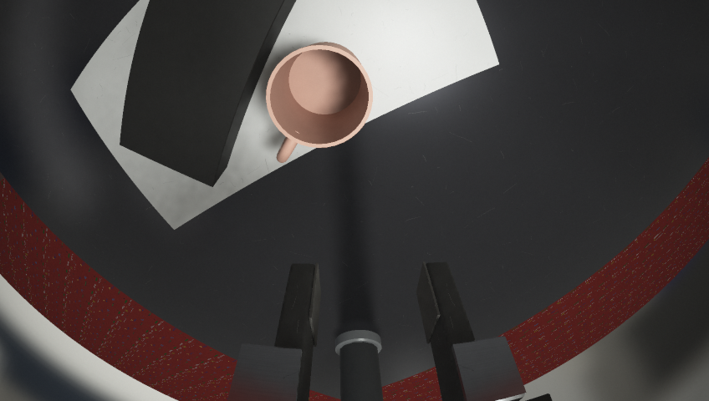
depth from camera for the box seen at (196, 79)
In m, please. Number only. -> 0.210
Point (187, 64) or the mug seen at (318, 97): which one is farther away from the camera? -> mug seen at (318, 97)
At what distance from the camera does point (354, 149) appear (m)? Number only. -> 0.308
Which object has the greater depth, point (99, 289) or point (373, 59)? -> point (99, 289)
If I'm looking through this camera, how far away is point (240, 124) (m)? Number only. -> 0.278
